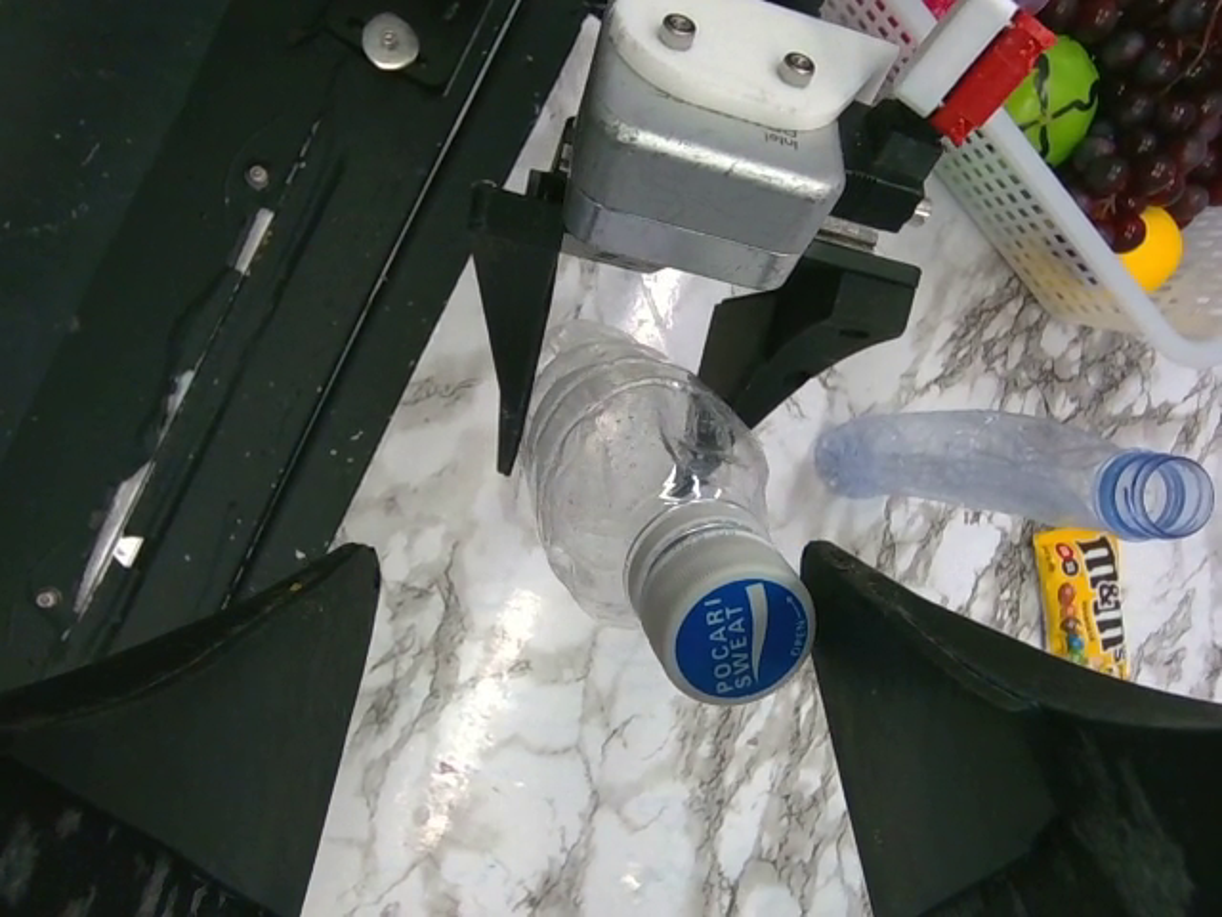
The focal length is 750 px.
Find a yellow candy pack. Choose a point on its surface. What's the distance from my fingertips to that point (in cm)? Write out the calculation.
Where the fingertips would meet: at (585, 561), depth ≈ 14.9 cm
Yellow candy pack: at (1075, 558), depth ≈ 48.1 cm
Forward = object depth - fingertip depth = 48.1 - 14.9 = 33.2 cm
Right of the fingertips ≈ 30.4 cm
Down from the fingertips ≈ 4.3 cm
Straight-line distance = sqrt(forward^2 + right^2 + down^2) = sqrt(33.2^2 + 30.4^2 + 4.3^2) = 45.2 cm
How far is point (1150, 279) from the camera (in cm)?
42.7
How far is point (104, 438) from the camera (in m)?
0.38
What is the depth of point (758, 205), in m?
0.12
